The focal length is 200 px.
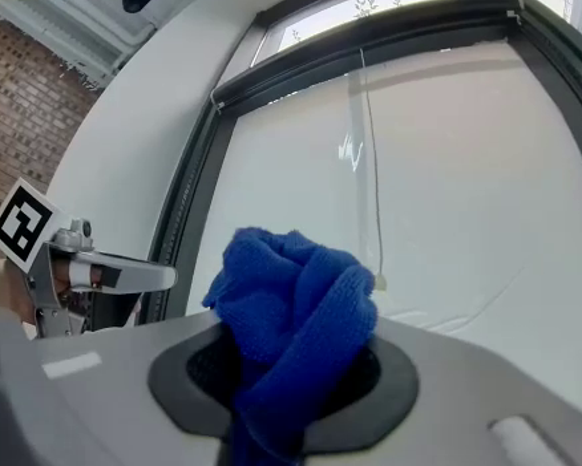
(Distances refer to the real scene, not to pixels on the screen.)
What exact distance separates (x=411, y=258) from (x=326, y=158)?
23.6 centimetres

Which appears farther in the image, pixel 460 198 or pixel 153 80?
pixel 153 80

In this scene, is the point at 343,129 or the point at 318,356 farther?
the point at 343,129

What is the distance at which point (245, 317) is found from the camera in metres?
0.078

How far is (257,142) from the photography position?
1.655 ft

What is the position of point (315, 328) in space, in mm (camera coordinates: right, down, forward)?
(9, 34, 68)

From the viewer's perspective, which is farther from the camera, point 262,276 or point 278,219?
point 278,219

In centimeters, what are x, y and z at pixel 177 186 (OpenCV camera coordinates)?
(-30.9, -12.1, 49.2)

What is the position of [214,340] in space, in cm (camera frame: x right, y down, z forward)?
(-2.8, 4.1, 7.0)

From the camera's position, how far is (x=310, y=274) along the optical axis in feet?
0.261

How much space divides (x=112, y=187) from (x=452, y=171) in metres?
0.685

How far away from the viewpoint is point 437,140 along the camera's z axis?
26.4cm

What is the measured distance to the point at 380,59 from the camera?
33.3cm

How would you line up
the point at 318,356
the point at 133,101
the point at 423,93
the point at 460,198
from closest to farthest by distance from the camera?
the point at 318,356 < the point at 460,198 < the point at 423,93 < the point at 133,101

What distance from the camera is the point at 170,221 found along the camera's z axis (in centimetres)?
45.0

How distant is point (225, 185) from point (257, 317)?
49.9cm

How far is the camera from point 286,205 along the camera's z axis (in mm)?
390

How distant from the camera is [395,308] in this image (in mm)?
247

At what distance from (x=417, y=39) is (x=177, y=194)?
2.213ft

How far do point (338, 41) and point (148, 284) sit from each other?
0.546 meters

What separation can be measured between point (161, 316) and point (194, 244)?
0.625ft

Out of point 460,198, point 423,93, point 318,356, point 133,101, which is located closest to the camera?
point 318,356

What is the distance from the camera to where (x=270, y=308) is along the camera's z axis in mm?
80
